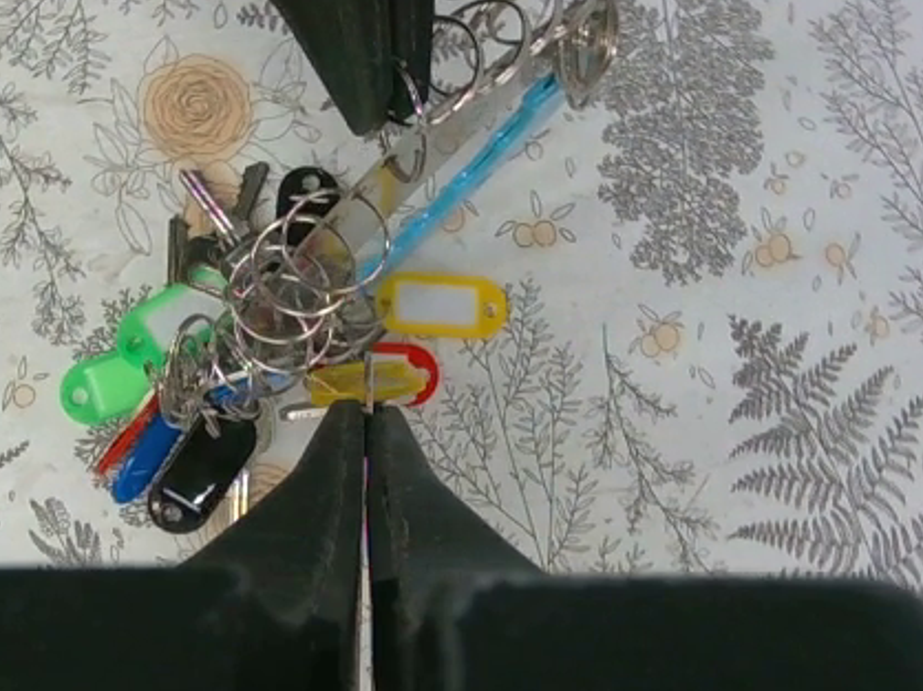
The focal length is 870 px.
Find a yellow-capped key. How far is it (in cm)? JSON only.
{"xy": [420, 305], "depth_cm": 30.9}
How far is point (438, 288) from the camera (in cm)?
31.0
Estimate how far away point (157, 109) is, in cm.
30.5
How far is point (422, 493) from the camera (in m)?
0.10
